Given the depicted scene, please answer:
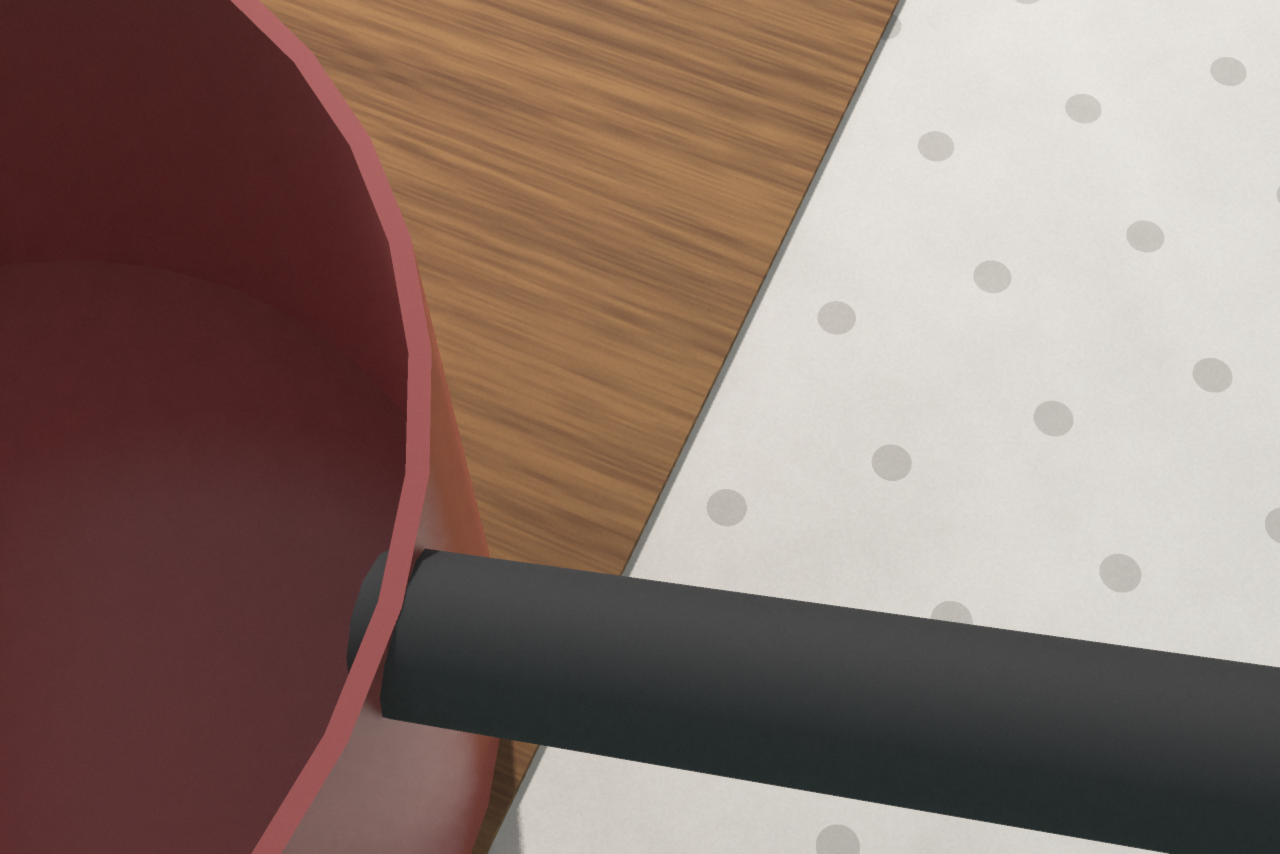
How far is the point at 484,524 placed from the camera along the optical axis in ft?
1.064

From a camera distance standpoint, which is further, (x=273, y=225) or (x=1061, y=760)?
(x=273, y=225)

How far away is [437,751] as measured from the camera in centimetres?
24.1

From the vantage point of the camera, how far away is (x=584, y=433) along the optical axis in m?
0.332

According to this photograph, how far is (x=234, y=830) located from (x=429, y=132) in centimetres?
15.7

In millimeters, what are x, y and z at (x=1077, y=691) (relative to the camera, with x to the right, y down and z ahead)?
(47, 28, 175)

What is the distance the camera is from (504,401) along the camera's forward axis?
1.101ft

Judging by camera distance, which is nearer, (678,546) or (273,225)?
(273,225)

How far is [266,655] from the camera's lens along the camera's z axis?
1.017 ft

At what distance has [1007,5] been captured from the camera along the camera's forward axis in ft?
1.238

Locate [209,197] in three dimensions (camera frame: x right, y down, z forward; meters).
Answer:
(-0.081, -0.043, 0.310)

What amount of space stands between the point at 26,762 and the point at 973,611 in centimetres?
18.0

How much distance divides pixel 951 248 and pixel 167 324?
0.166 metres

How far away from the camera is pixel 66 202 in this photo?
1.077 feet

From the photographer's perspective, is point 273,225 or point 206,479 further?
point 206,479

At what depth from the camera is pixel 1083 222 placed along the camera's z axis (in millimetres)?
352

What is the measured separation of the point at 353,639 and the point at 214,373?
6.02 inches

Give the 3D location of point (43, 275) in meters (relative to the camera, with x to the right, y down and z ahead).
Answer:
(-0.126, -0.032, 0.347)

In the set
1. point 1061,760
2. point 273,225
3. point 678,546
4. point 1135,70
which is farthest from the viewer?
point 1135,70

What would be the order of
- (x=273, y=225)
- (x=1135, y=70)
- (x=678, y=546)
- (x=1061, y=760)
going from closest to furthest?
(x=1061, y=760), (x=273, y=225), (x=678, y=546), (x=1135, y=70)

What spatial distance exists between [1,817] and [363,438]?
0.318ft

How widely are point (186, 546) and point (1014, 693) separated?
193 millimetres

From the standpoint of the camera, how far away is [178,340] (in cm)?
33.9
